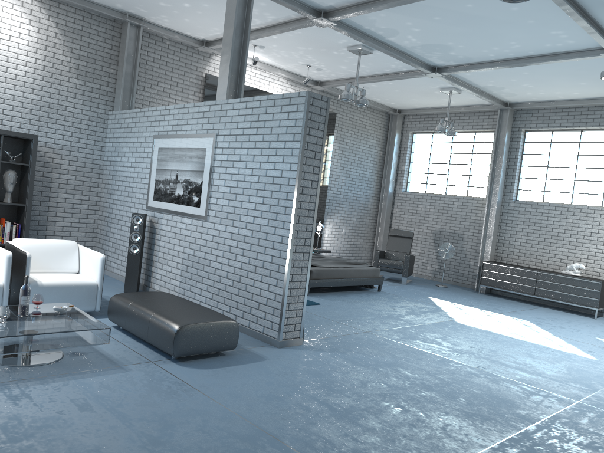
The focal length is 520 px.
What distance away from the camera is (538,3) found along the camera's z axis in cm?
597

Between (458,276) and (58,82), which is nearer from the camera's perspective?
(58,82)

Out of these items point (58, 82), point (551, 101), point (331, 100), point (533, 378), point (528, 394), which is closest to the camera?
point (528, 394)

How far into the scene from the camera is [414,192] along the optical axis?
507 inches

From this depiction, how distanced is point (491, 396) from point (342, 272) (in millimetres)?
4492

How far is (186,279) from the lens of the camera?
250 inches

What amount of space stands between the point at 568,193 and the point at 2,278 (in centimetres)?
982

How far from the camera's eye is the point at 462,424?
3.72 metres

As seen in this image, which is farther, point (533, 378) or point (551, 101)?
point (551, 101)

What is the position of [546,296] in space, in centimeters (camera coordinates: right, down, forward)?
(461, 133, 986)

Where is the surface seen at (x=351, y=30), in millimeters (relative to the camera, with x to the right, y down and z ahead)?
(702, -2794, 7451)

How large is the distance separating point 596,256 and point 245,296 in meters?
7.42

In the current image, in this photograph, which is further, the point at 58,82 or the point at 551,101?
the point at 551,101

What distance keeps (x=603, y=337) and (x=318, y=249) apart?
538 cm

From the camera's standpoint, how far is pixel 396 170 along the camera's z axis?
43.0 feet

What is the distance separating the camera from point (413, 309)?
8101 mm

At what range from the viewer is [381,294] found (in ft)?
30.4

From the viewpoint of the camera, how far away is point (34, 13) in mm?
7342

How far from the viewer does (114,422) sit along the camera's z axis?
312cm

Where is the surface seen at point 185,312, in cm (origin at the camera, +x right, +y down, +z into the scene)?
(-103, 76, 464)

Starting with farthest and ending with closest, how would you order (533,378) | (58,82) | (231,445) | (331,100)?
(331,100) → (58,82) → (533,378) → (231,445)

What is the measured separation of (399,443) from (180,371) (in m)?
1.80

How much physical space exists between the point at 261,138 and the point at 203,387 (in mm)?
2675
